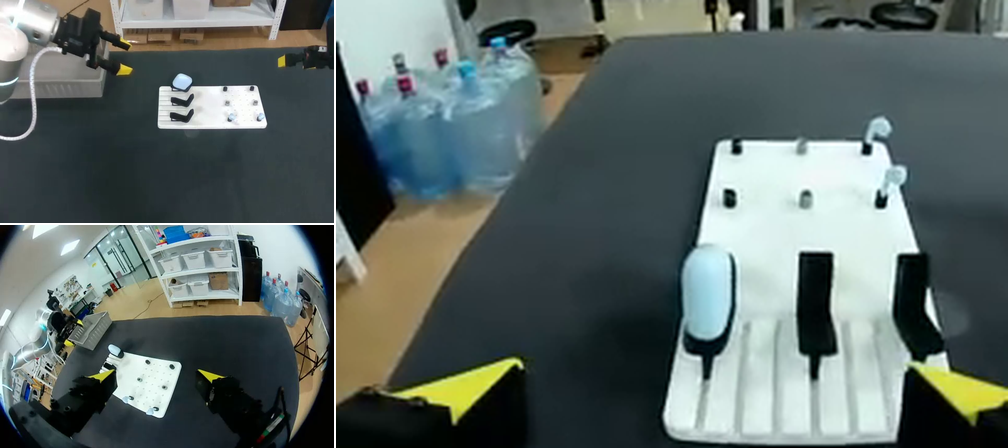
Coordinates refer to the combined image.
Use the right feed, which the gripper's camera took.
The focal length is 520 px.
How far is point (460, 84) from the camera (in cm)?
166.9
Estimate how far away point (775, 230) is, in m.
0.380
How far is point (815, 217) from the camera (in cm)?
38.8
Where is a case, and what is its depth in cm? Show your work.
Pixel: (711, 294)
Opposite edges: (708, 245), (708, 358)
Size in the image = 358 - 245 = 113 px
Real size ≈ 6.0 cm
Distance from the camera = focal length × real size / size in the image = 520 × 6.0 / 113 = 27.6 cm
